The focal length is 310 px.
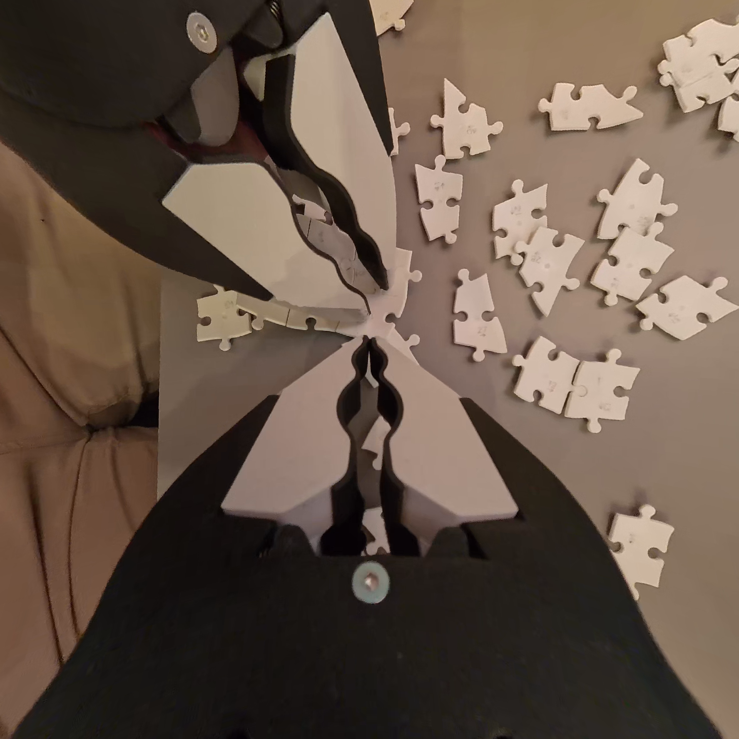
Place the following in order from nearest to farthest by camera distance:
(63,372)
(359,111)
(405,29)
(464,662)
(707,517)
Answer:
(464,662) → (359,111) → (707,517) → (405,29) → (63,372)

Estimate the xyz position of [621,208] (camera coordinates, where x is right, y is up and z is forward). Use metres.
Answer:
(0.124, 0.079, 0.152)

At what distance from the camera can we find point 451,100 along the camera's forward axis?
162mm

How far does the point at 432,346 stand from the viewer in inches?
6.31

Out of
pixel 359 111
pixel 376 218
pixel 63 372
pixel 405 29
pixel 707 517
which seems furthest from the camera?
pixel 63 372

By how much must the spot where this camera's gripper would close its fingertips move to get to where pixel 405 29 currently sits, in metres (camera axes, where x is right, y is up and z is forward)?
(0.019, 0.171, 0.017)

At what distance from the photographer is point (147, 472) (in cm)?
24.9

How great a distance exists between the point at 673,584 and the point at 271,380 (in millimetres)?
216

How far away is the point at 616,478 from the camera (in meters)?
0.15

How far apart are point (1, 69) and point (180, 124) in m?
0.03

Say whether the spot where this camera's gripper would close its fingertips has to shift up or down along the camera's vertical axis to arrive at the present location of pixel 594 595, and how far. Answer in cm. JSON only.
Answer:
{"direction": "down", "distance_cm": 5.3}

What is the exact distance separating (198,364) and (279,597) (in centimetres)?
15.2

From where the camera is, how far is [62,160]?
0.212ft

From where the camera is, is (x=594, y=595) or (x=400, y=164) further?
(x=400, y=164)

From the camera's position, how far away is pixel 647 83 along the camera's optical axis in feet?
0.51

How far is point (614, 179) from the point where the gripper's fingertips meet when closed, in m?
0.15

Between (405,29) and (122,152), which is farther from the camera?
(405,29)

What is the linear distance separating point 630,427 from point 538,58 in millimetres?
194

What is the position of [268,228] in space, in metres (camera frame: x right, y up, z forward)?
(-0.031, 0.044, 0.097)

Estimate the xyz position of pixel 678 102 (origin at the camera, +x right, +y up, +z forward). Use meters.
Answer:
(0.154, 0.133, 0.154)

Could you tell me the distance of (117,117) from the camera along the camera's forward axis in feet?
0.21

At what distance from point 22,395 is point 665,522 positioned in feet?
1.31

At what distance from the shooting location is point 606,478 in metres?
0.15

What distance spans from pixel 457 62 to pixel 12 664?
1.463 feet

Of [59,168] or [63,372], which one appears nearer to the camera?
[59,168]

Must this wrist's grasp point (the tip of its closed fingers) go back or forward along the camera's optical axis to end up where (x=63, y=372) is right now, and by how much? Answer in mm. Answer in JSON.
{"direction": "forward", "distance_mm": 86}

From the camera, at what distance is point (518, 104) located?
0.531 feet
